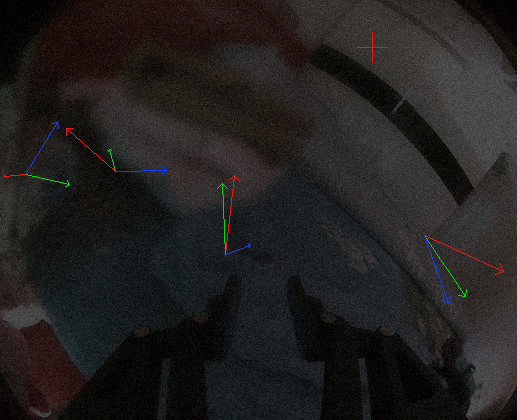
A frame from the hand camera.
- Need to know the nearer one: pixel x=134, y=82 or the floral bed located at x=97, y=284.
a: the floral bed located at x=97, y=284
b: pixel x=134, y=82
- a
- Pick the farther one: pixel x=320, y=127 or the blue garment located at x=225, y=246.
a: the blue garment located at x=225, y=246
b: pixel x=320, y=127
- b
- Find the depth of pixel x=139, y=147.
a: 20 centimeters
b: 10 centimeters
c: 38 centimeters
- a
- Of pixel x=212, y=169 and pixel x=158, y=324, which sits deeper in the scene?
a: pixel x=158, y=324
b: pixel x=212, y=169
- b
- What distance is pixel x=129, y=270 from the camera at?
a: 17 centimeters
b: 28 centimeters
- a
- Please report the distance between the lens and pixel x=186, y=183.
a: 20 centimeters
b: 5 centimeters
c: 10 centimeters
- a
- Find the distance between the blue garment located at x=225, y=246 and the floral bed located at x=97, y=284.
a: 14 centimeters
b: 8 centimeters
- a
